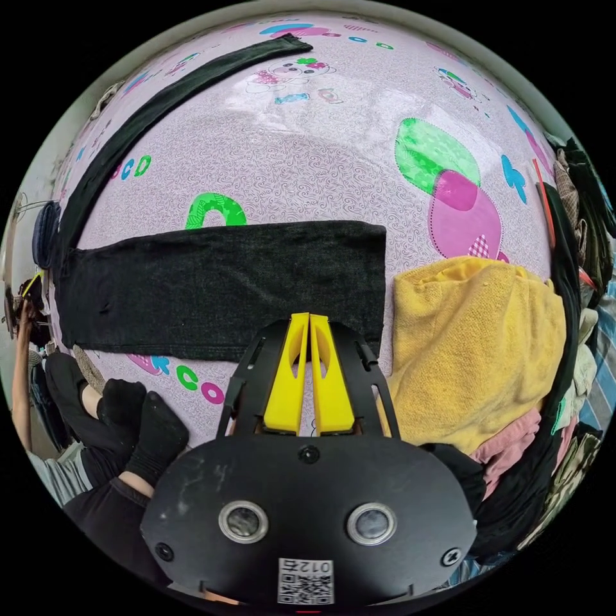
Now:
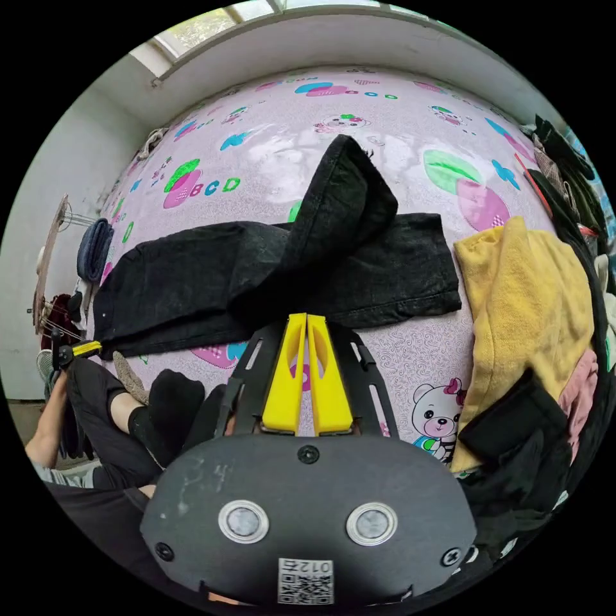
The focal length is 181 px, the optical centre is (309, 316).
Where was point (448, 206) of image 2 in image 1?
[410, 213]
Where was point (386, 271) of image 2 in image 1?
[289, 307]
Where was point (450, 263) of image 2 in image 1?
[378, 305]
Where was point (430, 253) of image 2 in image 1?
[354, 288]
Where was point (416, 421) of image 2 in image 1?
hidden
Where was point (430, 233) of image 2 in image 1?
[364, 256]
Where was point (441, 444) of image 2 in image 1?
hidden
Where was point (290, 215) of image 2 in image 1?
[189, 215]
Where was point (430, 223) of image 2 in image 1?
[368, 242]
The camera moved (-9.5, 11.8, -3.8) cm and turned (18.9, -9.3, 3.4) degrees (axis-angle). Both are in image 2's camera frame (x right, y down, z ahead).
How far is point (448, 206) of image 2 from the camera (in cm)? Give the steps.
In image 1: (410, 213)
Lens distortion: too large to triangulate
Depth by eye ≈ 22.0 cm
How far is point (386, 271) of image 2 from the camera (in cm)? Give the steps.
In image 1: (289, 307)
Lens distortion: small
With the camera's turn undone = (289, 307) rotated by (-18.9, 9.3, -3.4) degrees = (320, 368)
Parallax in y = 368 - 271 = 97 px
Pixels from centre = 368 - 316 = 52 px
Depth = (focal length * move down - pixels from centre * move ahead) / parallax = (181 * 11.8 - 52 * (-3.8)) / 97 = (2135.8 - (-197.6)) / 97 = 2333.4 / 97 = 24.1 cm
